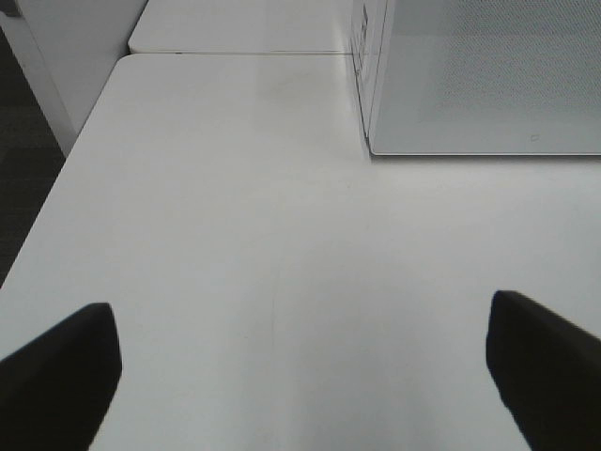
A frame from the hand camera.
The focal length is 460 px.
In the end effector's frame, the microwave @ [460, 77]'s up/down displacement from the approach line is 1.1 in up.
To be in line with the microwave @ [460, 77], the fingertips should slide 6.4 in to the right.
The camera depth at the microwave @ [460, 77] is 18.0 in.
